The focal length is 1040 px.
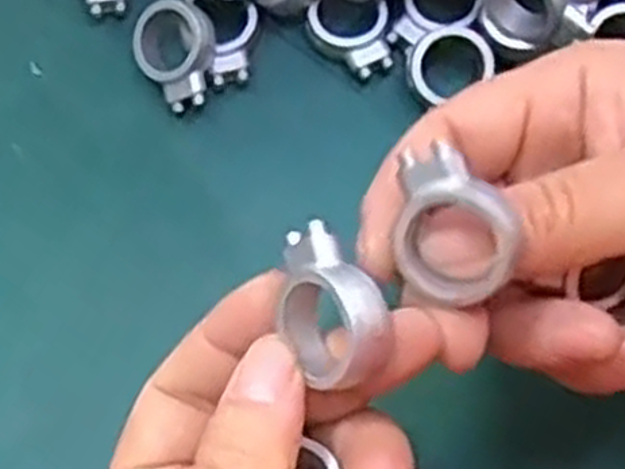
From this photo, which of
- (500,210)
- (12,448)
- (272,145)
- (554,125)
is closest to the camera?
(500,210)

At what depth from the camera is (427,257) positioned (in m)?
0.227

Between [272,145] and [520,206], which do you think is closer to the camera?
[520,206]

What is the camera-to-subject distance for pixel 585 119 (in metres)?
0.240

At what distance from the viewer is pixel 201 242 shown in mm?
314

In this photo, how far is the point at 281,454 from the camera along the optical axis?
0.682ft

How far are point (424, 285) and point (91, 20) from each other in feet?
0.575

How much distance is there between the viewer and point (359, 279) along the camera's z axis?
8.43 inches

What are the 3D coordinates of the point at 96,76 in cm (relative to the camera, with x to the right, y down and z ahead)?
(-7.1, -5.2, 33.8)

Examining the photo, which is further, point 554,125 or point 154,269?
point 154,269

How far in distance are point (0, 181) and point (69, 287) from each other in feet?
0.138

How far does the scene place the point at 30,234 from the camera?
12.48 inches

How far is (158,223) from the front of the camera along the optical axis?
0.317 meters

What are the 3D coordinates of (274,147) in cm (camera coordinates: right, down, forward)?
(-1.2, -2.8, 33.3)

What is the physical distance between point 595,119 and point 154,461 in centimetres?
12.5

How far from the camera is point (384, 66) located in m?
0.338

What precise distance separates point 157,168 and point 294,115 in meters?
0.048

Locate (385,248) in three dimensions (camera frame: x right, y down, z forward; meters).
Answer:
(0.016, 0.003, 0.227)

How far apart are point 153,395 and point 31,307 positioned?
0.295ft

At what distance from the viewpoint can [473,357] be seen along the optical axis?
223mm

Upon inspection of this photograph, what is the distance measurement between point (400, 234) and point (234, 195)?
108 mm

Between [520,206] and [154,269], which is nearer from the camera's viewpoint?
[520,206]

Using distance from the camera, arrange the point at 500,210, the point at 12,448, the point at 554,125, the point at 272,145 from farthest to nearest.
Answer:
the point at 272,145 → the point at 12,448 → the point at 554,125 → the point at 500,210
